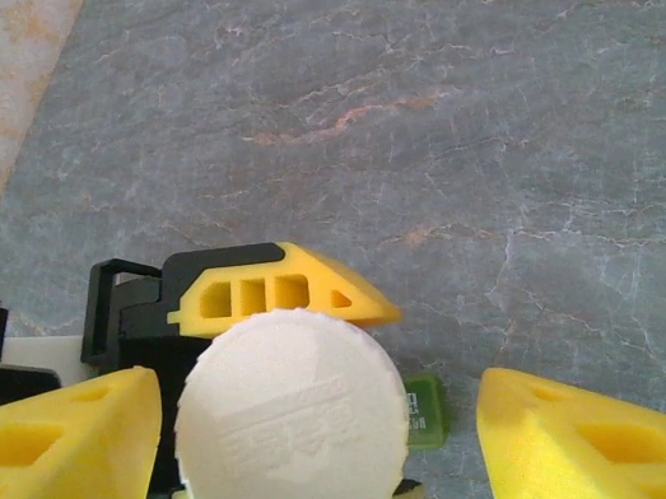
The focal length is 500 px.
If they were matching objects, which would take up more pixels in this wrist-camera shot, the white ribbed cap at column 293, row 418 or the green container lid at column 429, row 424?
the white ribbed cap
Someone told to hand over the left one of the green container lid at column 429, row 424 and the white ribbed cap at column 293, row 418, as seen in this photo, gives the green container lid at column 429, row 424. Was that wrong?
yes
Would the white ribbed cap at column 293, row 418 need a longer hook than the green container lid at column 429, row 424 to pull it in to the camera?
no
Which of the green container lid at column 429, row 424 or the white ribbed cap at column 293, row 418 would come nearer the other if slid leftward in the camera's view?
the green container lid
